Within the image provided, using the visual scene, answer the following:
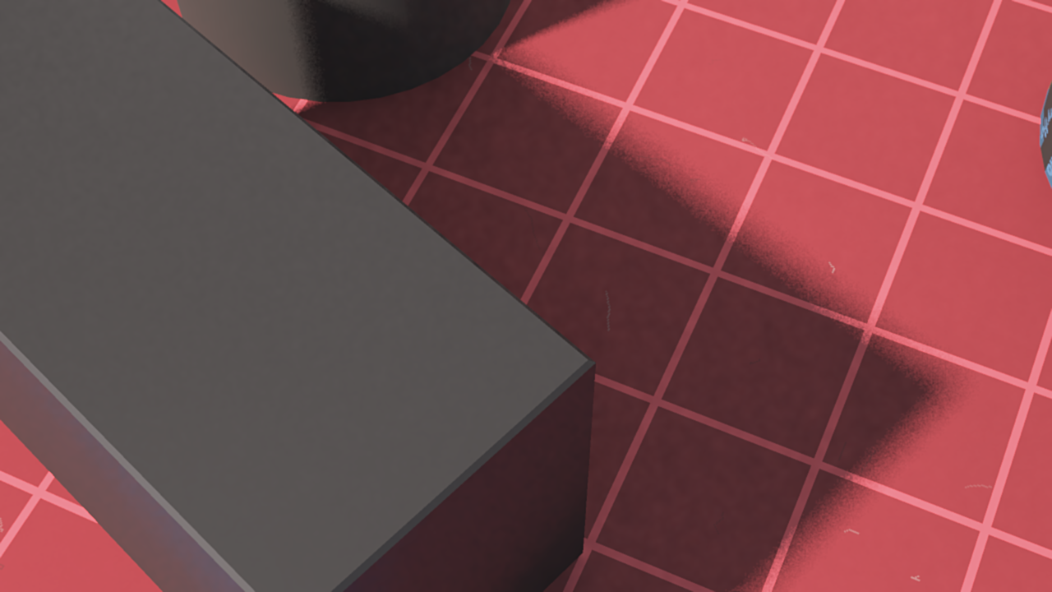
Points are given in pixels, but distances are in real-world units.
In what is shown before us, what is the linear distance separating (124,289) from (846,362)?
0.139 m

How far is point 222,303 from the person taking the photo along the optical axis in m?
0.226

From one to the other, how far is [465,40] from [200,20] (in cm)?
5.6

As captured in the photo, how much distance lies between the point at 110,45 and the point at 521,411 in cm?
9.3

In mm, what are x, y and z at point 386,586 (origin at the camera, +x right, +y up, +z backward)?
(-19, -39, -215)

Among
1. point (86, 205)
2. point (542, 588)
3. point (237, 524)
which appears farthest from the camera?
point (542, 588)

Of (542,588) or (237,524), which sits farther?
(542,588)

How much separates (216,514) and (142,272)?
4.1 cm

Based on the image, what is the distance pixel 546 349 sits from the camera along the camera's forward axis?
0.728 feet

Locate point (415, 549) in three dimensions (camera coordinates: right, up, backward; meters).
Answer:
(-0.015, -0.034, -0.214)

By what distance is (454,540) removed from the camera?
22.4cm

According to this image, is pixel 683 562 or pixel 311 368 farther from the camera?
pixel 683 562

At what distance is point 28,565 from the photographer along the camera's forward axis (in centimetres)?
27.8

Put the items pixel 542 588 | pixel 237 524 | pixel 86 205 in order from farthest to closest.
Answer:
pixel 542 588 > pixel 86 205 > pixel 237 524

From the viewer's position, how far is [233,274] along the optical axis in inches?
9.01

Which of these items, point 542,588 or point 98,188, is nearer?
point 98,188

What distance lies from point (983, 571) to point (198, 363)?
0.143 metres

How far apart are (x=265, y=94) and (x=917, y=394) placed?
0.134 metres

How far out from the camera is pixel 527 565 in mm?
257

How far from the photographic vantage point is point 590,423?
236 mm

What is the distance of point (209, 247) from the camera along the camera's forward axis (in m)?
0.231

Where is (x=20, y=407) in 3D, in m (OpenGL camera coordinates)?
(-0.082, -0.018, -0.256)

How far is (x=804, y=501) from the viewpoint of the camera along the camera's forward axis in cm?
28.4
